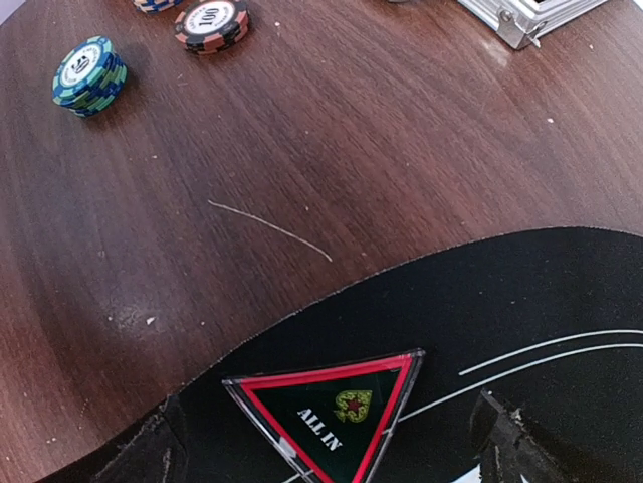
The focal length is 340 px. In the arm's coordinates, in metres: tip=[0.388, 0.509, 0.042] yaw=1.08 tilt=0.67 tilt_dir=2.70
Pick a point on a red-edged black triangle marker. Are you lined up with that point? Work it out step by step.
Red-edged black triangle marker: pixel (329, 418)
Spot straight below the gripper: (333, 408)
Gap right in the picture ≈ -0.001 m
Gap up in the picture ≈ -0.004 m
Picture right, in the arm's axes = (cos(yaw), sin(yaw)) = (cos(1.08), sin(1.08)) = (0.471, 0.882)
Picture up, in the arm's axes = (-sin(yaw), cos(yaw)) = (-0.882, 0.471)
Move = gap right × picture right + gap up × picture up = -0.001 × (0.471, 0.882) + (-0.004) × (-0.882, 0.471) = (0.003, -0.003) m
Goal = tip + move = (0.388, 0.509) + (0.003, -0.003) = (0.391, 0.506) m
Distance to move = √(0.003² + (-0.003)²) = 0.004 m
Lined up (within 0.02 m)? 0.004 < 0.02, so yes
